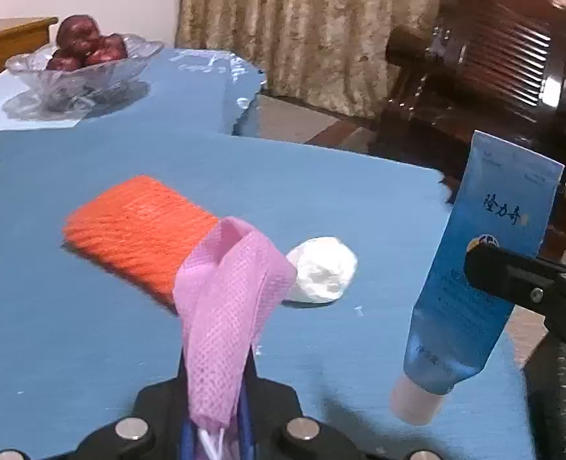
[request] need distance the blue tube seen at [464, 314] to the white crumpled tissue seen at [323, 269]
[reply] 0.132 m
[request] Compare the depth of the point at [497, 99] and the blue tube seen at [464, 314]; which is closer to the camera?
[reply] The blue tube seen at [464, 314]
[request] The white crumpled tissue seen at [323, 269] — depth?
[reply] 0.284 m
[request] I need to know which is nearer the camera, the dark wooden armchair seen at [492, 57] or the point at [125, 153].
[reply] The point at [125, 153]
